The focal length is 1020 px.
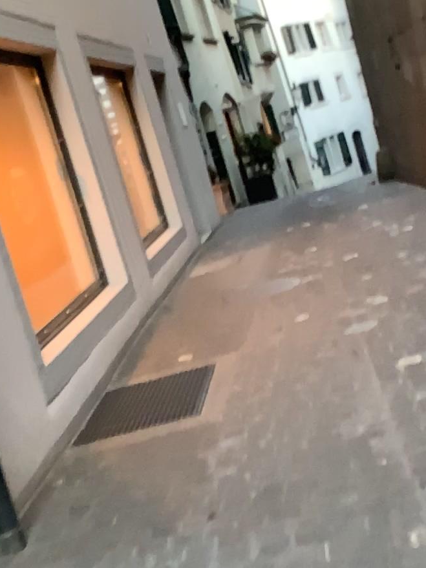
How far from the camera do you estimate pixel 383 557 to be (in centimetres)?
290

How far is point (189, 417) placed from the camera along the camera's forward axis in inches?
192

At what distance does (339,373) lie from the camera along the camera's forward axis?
4822 mm

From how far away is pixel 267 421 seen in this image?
4.43 meters

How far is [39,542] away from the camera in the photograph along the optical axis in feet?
12.3

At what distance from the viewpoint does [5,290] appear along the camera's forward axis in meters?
4.64

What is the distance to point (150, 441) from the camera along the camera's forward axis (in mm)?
4642
